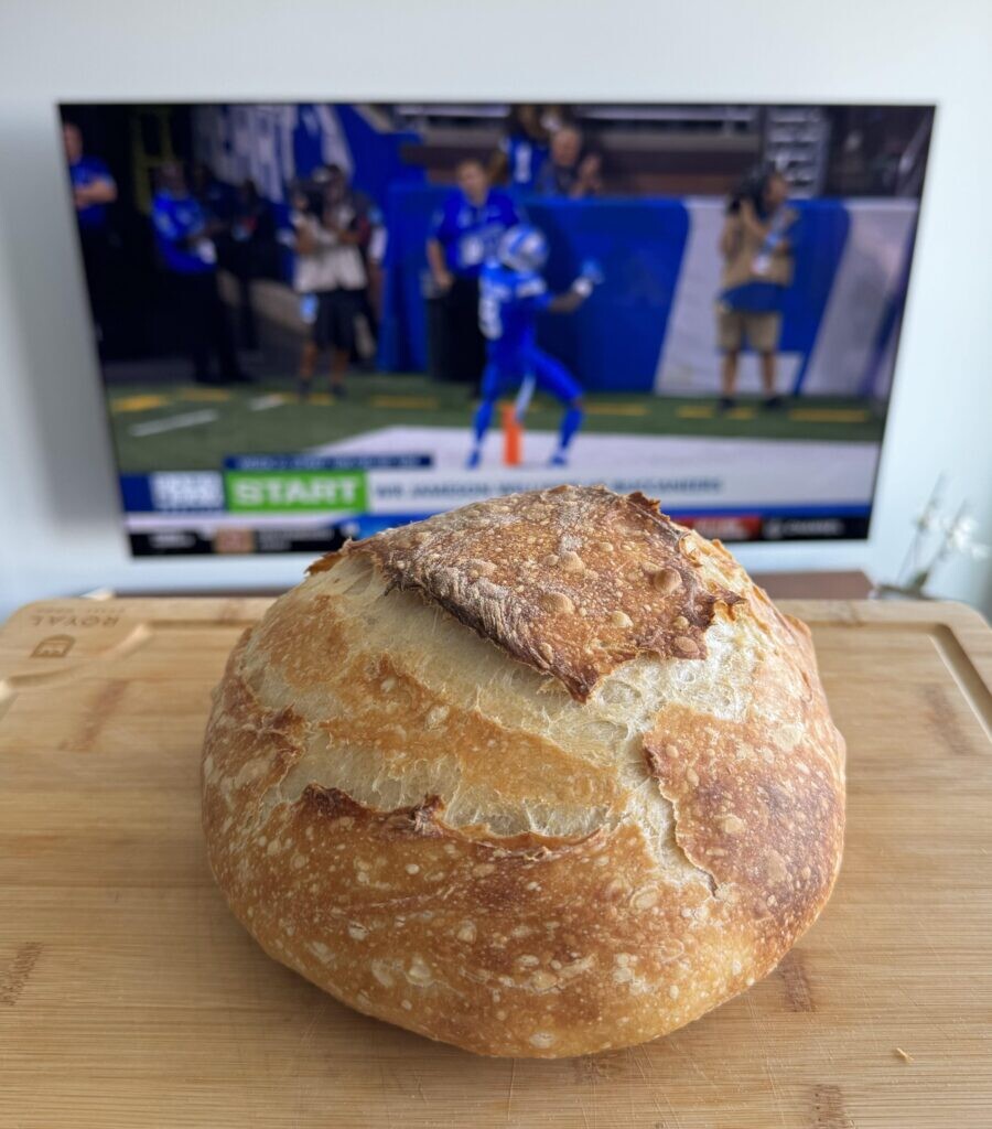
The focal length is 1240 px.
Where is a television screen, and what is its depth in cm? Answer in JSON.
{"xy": [494, 312], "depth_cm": 178.0}
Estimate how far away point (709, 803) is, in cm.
102.4
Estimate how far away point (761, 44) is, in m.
1.70
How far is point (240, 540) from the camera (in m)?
1.91
